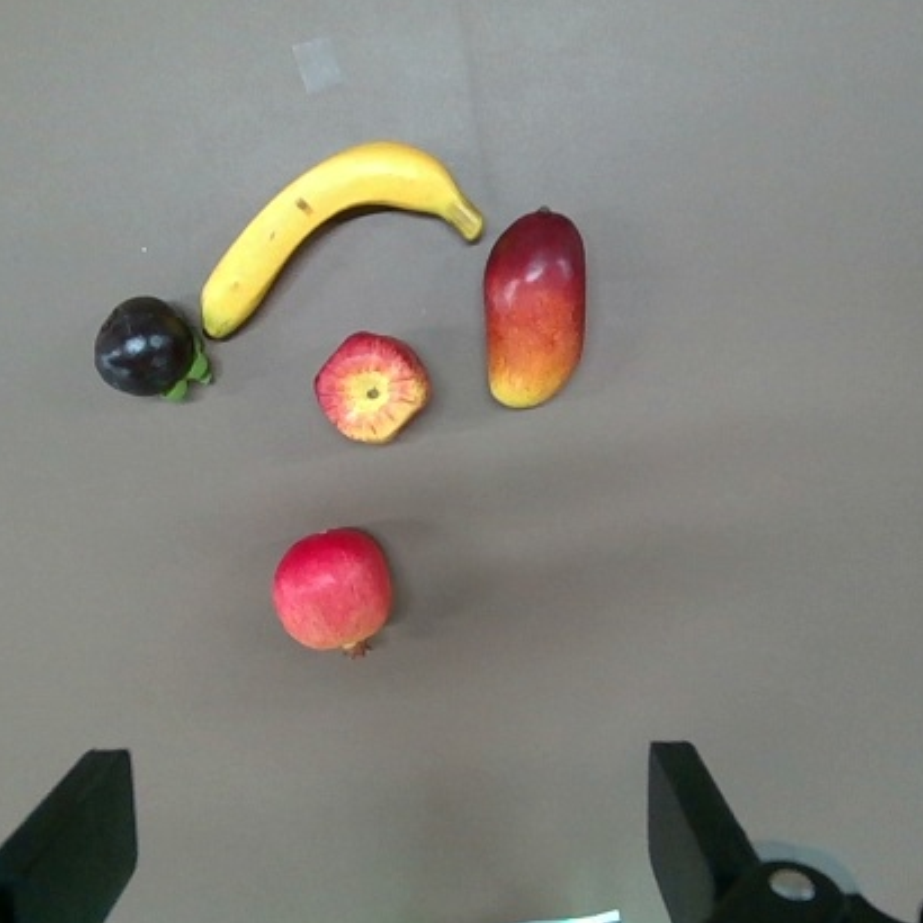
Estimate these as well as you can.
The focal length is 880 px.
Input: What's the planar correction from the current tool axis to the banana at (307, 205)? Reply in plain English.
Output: Aligning the claw with the banana at (307, 205) in the gripper's own frame takes 0.079 m to the left and 0.169 m up.
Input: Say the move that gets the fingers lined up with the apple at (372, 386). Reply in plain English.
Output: Aligning the claw with the apple at (372, 386) in the gripper's own frame takes 0.039 m to the left and 0.060 m up.
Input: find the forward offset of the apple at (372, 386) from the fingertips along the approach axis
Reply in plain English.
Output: For the fingertips to be even with the apple at (372, 386), the arm must advance 0.370 m.
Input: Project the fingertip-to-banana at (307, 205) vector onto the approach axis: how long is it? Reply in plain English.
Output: For the fingertips to be even with the banana at (307, 205), the arm must advance 0.382 m.
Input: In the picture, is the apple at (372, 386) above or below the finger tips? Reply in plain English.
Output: The apple at (372, 386) appears above the finger tips in the picture.
